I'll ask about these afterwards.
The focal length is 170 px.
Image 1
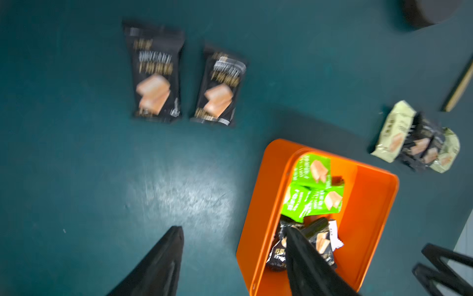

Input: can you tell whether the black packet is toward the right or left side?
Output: left
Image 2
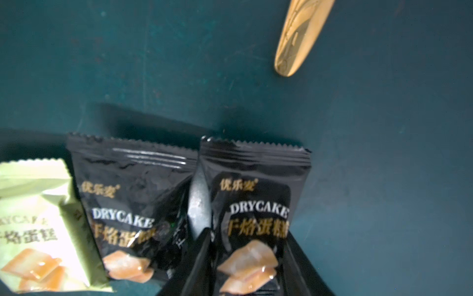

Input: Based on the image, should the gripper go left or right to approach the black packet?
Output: left
